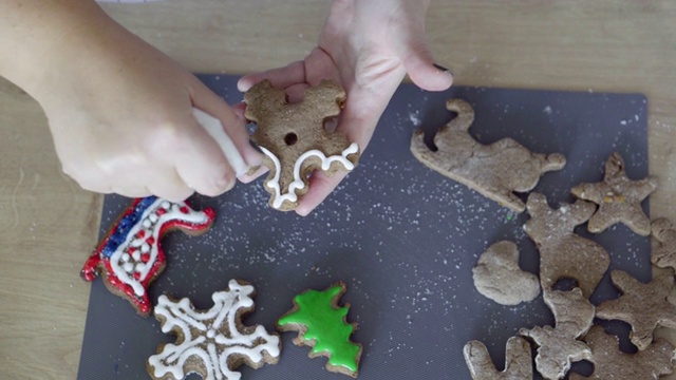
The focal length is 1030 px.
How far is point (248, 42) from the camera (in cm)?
80.4
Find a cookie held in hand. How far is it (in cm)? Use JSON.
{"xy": [298, 137], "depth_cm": 69.3}
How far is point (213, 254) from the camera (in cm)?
76.8
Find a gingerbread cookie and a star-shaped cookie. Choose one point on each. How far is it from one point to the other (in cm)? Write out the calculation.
Gingerbread cookie: at (484, 159), depth ≈ 77.0 cm
Star-shaped cookie: at (618, 198), depth ≈ 76.0 cm
Difference across the image ≈ 10.2 cm
Depth difference = 77.0 − 76.0 = 1.0 cm
Total distance = √(difference across the image² + depth difference²) = √(10.2² + 1.0²) = 10.2 cm
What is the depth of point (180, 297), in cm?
76.0
